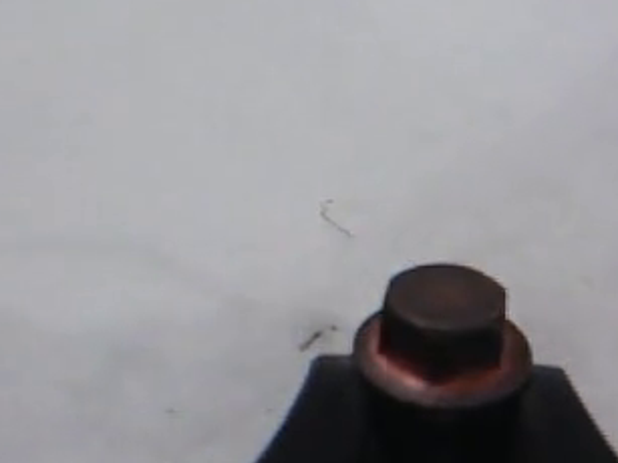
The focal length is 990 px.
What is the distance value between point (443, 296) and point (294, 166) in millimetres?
341

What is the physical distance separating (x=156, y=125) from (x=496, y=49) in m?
0.180

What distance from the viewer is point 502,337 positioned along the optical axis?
0.361ft

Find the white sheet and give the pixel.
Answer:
[137,125]

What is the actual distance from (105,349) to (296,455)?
0.285 m

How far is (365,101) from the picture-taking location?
0.486 metres

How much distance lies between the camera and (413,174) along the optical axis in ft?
1.432

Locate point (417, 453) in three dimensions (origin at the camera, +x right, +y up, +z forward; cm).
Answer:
(1.2, -2.4, 10.9)

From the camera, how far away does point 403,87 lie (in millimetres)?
494

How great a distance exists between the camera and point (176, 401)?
34.9 cm

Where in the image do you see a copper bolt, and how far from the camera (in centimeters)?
(441, 313), 10.8 centimeters

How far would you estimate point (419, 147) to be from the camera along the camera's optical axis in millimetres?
451

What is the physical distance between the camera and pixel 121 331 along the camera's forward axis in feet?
1.245

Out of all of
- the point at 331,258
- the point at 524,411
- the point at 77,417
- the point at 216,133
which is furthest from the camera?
the point at 216,133

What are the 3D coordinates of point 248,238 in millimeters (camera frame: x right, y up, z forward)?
(-25, -3, 414)

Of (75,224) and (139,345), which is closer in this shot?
(139,345)

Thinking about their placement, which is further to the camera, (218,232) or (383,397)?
(218,232)

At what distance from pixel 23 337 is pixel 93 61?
0.206m

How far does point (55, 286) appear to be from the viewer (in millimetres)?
403
